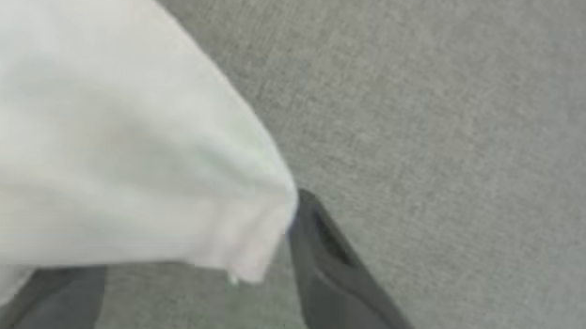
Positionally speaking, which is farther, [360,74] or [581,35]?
[581,35]

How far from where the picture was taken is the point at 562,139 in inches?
7.65

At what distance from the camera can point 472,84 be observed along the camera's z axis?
0.537 feet

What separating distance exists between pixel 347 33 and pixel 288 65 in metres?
0.021

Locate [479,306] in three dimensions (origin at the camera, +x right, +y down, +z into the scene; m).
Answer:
(0.063, 0.050, 0.173)

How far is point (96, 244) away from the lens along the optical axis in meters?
0.090

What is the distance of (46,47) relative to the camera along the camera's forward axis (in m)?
0.084

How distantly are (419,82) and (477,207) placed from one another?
4.9 centimetres

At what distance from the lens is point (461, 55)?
160 millimetres

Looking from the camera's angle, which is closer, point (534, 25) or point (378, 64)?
point (378, 64)

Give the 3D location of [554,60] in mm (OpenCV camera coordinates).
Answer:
(93, -38, 189)

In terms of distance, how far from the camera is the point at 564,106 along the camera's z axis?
19.4 cm

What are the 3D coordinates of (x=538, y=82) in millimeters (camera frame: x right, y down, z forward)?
(86, -29, 184)

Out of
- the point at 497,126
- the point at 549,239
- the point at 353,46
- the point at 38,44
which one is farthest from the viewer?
the point at 549,239

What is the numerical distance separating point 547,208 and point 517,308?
3.9 cm

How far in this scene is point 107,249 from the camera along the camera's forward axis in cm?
9.1

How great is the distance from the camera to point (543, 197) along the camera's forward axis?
0.189 meters

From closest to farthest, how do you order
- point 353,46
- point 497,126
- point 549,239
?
point 353,46 → point 497,126 → point 549,239

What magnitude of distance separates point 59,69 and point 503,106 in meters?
0.146

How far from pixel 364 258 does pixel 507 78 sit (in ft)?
0.270

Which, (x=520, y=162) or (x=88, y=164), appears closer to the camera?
(x=88, y=164)

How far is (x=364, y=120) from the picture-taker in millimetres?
139
